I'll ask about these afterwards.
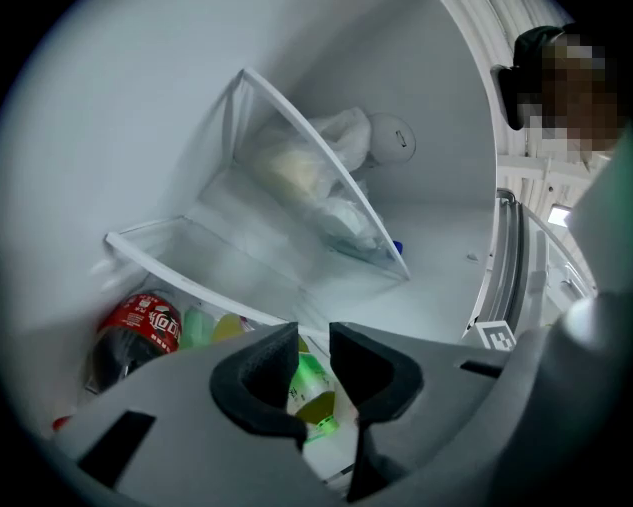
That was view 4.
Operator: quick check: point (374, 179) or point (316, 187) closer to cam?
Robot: Of the two, point (374, 179) and point (316, 187), the one nearest the camera is point (316, 187).
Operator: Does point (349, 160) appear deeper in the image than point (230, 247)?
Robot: No.
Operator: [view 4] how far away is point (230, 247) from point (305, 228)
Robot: The 3D distance between point (305, 228) and point (230, 247) comes to 22.2 cm.
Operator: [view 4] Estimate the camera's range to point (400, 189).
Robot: Point (400, 189) sits 36.0 cm from the camera.
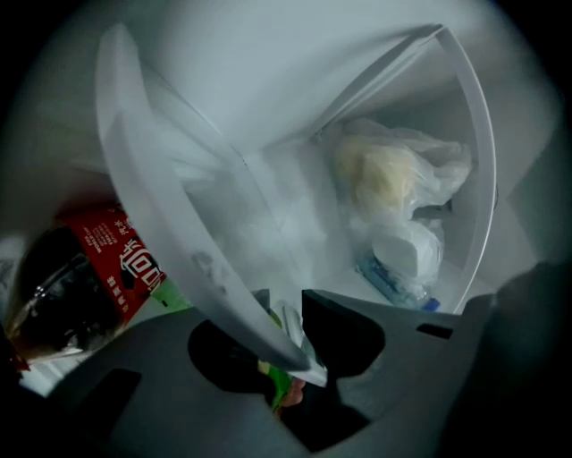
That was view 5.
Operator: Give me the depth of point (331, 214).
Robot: The photo places point (331, 214) at a depth of 32.8 cm.
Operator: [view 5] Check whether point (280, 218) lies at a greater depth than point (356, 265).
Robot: No.
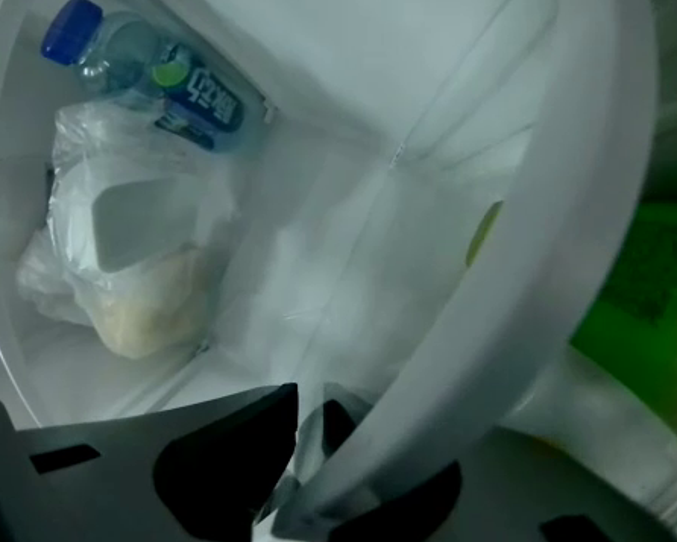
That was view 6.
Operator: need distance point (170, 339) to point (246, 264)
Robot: Going straight from point (170, 339) to point (246, 264) covers 14.8 cm.
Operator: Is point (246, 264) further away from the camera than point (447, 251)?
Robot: Yes.
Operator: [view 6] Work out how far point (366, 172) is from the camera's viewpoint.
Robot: As far as I can tell, point (366, 172) is 27.0 cm from the camera.
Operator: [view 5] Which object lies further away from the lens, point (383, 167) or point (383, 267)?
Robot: Of point (383, 167) and point (383, 267), the more distant from the viewpoint is point (383, 267).
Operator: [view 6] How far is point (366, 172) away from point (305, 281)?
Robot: Point (366, 172) and point (305, 281) are 16.5 cm apart.
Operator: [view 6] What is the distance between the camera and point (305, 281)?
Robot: The distance from the camera to point (305, 281) is 31.5 cm.
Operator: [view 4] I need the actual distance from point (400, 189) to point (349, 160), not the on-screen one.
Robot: The distance separating point (400, 189) and point (349, 160) is roughly 19.0 cm.
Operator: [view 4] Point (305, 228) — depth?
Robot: The z-distance from the camera to point (305, 228) is 46.1 cm.
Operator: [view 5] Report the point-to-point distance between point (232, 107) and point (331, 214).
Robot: The real-world distance between point (232, 107) and point (331, 214) is approximately 29.5 cm.
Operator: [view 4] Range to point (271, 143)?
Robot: Point (271, 143) appears at a camera distance of 25.9 cm.
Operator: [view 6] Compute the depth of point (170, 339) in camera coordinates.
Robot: Point (170, 339) has a depth from the camera of 24.6 cm.
